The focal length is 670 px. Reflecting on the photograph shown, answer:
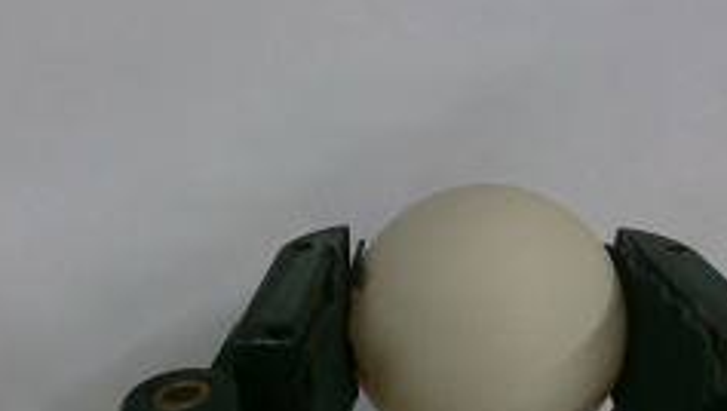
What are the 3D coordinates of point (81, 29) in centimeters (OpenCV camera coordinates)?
(-8.6, -5.4, 21.8)

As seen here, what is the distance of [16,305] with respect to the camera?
0.181 metres

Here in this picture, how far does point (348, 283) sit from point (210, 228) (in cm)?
11.0

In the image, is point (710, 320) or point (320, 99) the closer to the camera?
point (710, 320)

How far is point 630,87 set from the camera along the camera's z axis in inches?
8.23

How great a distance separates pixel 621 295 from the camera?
0.079 metres

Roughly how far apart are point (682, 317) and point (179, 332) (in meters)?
0.139

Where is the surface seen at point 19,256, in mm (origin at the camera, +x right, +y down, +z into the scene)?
(-92, 14, 186)

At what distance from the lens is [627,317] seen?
0.260ft

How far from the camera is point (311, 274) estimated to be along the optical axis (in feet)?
0.262

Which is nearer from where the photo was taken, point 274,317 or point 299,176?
point 274,317

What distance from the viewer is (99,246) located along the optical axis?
0.187 m

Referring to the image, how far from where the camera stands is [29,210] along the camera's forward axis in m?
0.192

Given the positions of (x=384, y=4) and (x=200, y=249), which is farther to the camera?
(x=384, y=4)

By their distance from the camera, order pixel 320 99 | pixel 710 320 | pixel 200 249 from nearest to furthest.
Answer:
pixel 710 320, pixel 200 249, pixel 320 99

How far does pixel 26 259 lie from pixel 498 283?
0.154 m

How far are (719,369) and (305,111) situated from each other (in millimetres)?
161

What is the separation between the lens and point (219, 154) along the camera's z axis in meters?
0.199

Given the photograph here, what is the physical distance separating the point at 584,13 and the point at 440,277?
175 mm

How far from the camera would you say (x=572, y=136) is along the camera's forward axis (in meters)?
0.202

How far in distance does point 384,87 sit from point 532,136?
0.048 m

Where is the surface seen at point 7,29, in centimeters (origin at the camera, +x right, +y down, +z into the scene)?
(-10.8, -5.3, 21.8)

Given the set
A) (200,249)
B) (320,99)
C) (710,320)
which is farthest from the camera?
(320,99)
